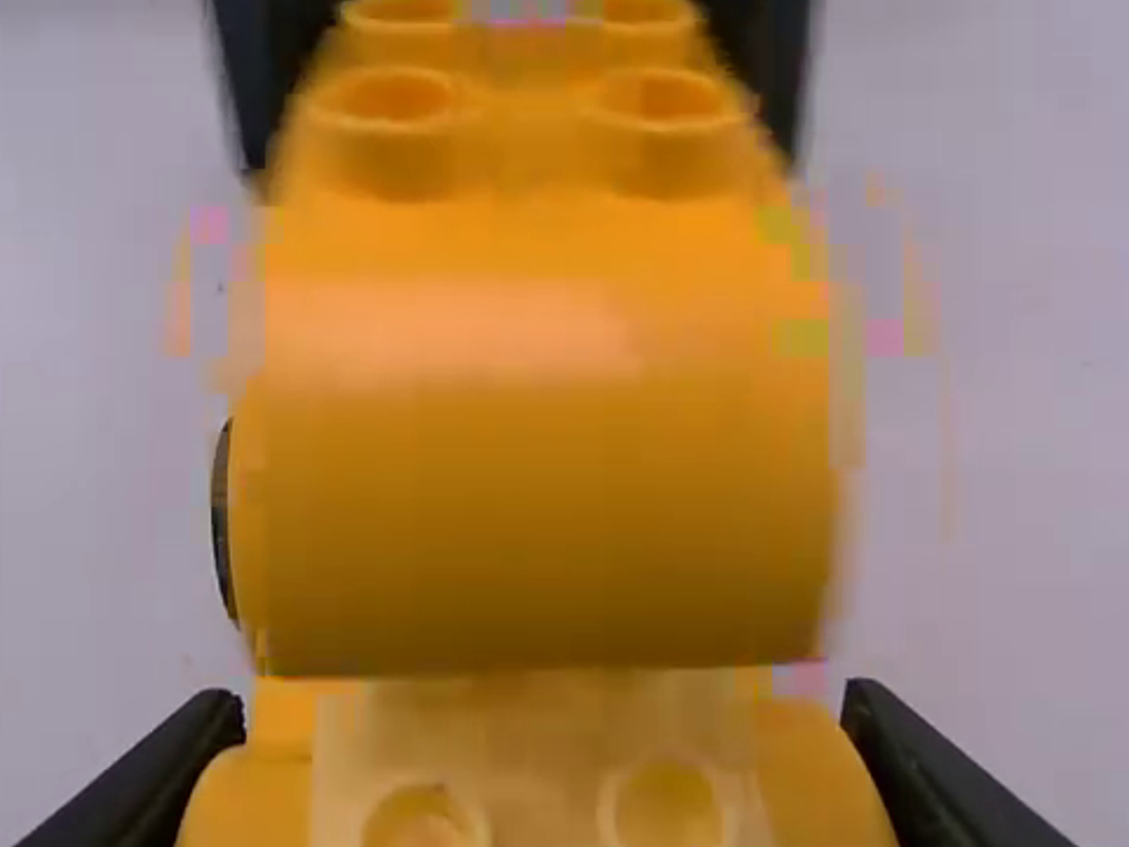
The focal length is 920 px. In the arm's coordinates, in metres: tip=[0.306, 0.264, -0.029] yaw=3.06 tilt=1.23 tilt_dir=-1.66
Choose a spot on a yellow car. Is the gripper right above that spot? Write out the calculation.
Yellow car: at (552, 733)
Spot straight below the gripper: (537, 742)
Gap right in the picture ≈ 0.000 m
Gap up in the picture ≈ -0.014 m
Picture right, in the arm's axes = (cos(yaw), sin(yaw)) = (cos(3.06), sin(3.06)) = (-0.997, 0.082)
Picture up, in the arm's axes = (-sin(yaw), cos(yaw)) = (-0.082, -0.997)
Move = gap right × picture right + gap up × picture up = 0.000 × (-0.997, 0.082) + (-0.014) × (-0.082, -0.997) = (0.001, 0.014) m
New position = tip + move = (0.306, 0.264) + (0.001, 0.014) = (0.307, 0.278) m
Length of the move = √(0.001² + 0.014²) = 0.014 m
Lined up (within 0.02 m)? 0.014 < 0.02, so yes
